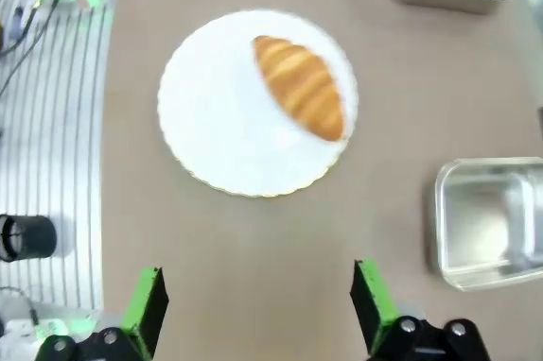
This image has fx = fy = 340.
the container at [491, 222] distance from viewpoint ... 0.33m
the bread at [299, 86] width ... 0.07m
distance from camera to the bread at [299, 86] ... 0.33m
